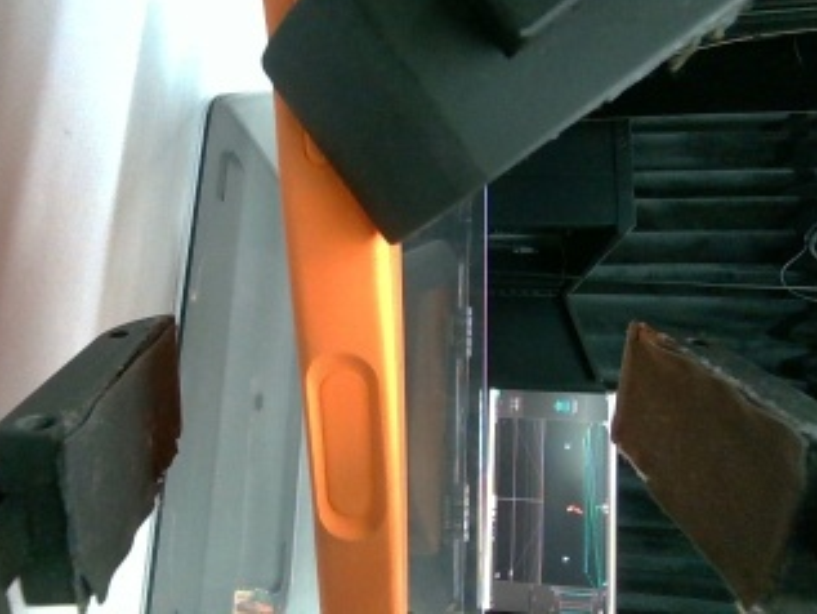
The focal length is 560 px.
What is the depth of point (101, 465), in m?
0.07
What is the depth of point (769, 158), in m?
1.87
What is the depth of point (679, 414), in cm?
7.9
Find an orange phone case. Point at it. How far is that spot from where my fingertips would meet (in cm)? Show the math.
Where the fingertips would meet: at (386, 337), depth ≈ 11.2 cm
Orange phone case: at (344, 259), depth ≈ 5.9 cm
Forward = object depth − fingertip depth = 5.9 − 11.2 = -5.3 cm
Right of the fingertips ≈ -0.9 cm
Down from the fingertips ≈ -1.1 cm
Straight-line distance = √(forward² + right² + down²) = √((-5.3)² + (-0.9)² + (-1.1)²) = 5.5 cm
